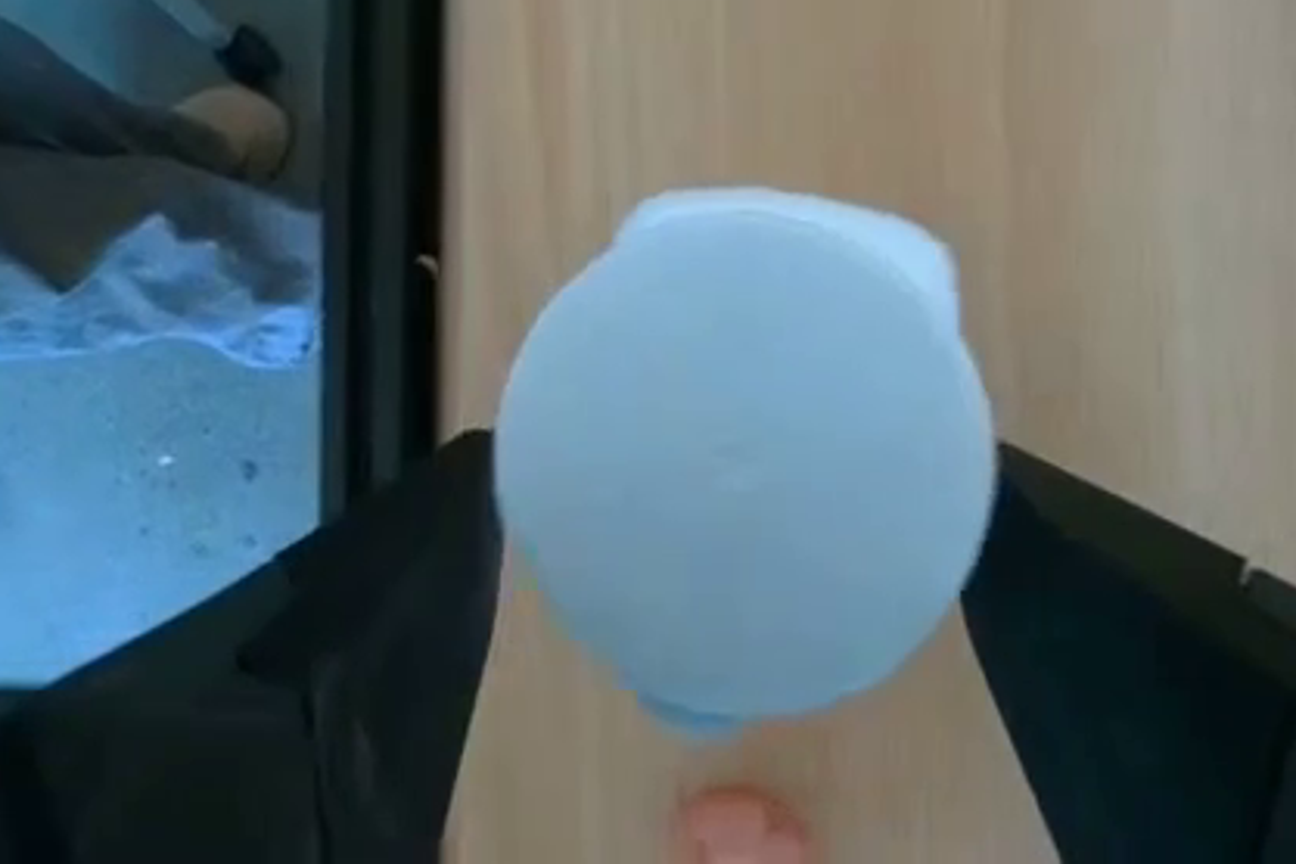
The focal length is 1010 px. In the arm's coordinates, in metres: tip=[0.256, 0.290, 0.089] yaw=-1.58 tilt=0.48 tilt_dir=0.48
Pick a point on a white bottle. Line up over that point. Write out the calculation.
White bottle: pixel (747, 477)
Where the gripper would land: (729, 468)
Offset right in the image ~ 0.006 m
Offset up in the image ~ 0.004 m
Image right, in the arm's axes = (cos(yaw), sin(yaw)) = (cos(-1.58), sin(-1.58)) = (-0.009, -1.000)
Image up, in the arm's axes = (-sin(yaw), cos(yaw)) = (1.000, -0.009)
Move = offset right * image right + offset up * image up = 0.006 * (-0.009, -1.000) + 0.004 * (1.000, -0.009) = (0.004, -0.006) m
New position = tip + move = (0.256, 0.290) + (0.004, -0.006) = (0.260, 0.284) m
Length of the move = sqrt(0.004**2 + (-0.006)**2) = 0.007 m
Already lined up (within 0.02 m)? 0.007 < 0.02, so yes
